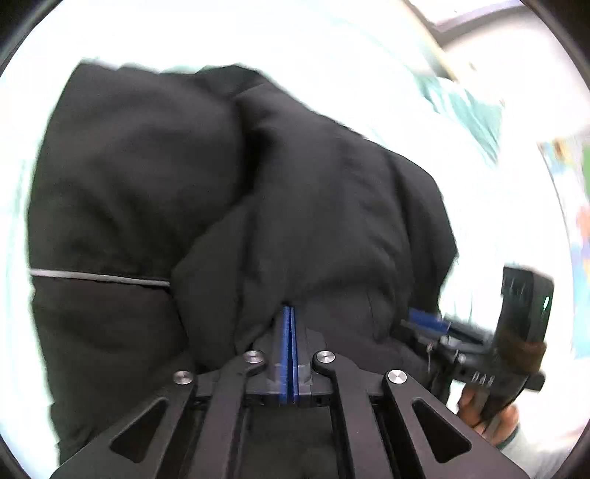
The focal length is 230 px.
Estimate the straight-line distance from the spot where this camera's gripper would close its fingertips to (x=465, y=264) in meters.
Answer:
0.523

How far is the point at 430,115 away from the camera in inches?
21.95

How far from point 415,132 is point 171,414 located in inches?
28.38

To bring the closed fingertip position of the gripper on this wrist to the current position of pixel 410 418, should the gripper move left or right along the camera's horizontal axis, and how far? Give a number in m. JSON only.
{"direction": "right", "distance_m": 0.034}

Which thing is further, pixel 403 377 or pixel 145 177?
pixel 145 177

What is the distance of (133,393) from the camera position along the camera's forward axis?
9.7 cm

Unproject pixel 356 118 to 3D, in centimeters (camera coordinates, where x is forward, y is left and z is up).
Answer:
(36.5, -12.2, 24.7)

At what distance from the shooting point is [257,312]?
11.4 centimetres

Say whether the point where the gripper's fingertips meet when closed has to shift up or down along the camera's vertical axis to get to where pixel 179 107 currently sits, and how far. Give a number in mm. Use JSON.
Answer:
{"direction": "up", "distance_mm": 147}

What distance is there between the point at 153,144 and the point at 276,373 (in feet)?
0.523

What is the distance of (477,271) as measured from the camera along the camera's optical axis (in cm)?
43.0

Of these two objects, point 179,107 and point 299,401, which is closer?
point 299,401

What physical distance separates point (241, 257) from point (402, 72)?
0.796 m

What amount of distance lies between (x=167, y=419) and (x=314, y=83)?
0.452 metres

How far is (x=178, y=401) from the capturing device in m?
0.051

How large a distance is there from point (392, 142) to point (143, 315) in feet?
1.711

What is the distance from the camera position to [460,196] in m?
0.463

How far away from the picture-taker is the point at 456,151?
50.4 centimetres

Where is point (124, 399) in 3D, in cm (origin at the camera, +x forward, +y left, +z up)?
(9.2, 10.8, -9.8)

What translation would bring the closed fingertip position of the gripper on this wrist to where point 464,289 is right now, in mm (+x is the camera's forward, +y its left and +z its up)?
(286, -413, -63)

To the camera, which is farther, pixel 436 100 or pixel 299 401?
pixel 436 100

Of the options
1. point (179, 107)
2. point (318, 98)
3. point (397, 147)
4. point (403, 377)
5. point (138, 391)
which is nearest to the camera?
point (403, 377)

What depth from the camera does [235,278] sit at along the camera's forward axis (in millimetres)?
124

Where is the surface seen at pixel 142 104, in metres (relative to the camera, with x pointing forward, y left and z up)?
(0.124, 0.119, 0.116)

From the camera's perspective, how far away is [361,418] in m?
0.046

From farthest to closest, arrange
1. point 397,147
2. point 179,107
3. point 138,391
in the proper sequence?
1. point 397,147
2. point 179,107
3. point 138,391

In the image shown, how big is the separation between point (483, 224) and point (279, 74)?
0.618m
